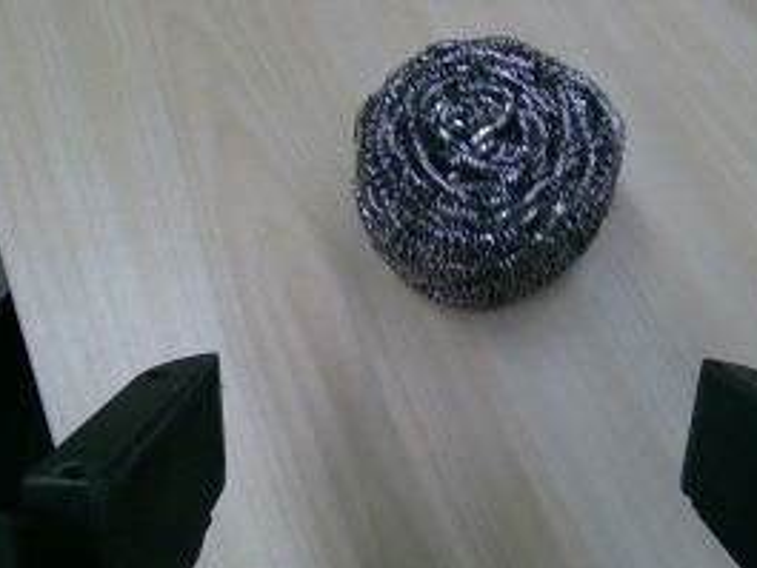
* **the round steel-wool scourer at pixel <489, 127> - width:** 0.059m.
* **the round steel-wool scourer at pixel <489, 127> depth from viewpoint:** 0.129m.
